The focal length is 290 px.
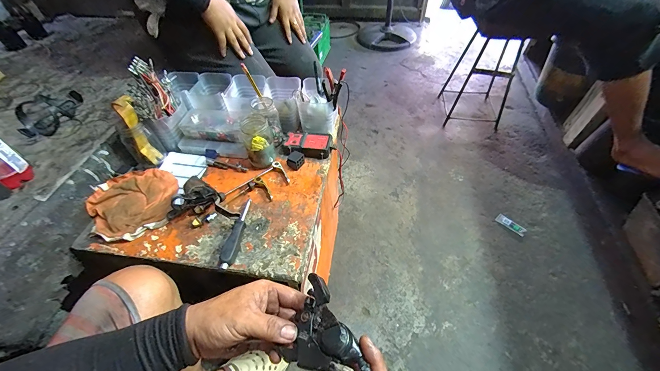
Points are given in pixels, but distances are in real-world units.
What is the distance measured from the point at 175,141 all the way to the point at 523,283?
3.614ft

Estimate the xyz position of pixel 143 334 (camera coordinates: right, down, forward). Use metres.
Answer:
(-0.210, 0.168, 0.327)

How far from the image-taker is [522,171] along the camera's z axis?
125.4 cm

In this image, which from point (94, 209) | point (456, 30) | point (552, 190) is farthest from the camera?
point (456, 30)

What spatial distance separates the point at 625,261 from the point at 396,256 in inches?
27.36

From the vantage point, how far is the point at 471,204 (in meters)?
1.133

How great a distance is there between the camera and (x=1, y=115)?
2.227ft

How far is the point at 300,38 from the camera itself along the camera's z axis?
912 mm

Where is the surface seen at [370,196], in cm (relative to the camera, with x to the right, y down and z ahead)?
(16.5, 4.7, 118.4)

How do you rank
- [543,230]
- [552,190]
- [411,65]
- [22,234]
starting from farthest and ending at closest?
[411,65] > [552,190] > [543,230] > [22,234]

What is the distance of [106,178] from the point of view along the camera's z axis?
23.62 inches

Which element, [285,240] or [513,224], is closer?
[285,240]

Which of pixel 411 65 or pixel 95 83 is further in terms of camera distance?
pixel 411 65

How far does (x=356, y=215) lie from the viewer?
1127mm

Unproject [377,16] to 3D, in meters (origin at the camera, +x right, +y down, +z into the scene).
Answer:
(0.359, -1.263, 2.168)

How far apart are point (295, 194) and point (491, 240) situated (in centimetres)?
80.7

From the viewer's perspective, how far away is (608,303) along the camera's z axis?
88.7 cm

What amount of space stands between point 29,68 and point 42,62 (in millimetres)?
43

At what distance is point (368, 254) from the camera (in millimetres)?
1017

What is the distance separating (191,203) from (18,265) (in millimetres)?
271

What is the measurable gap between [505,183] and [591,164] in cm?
30.8

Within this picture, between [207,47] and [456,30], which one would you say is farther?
[456,30]

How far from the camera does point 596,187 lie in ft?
3.454
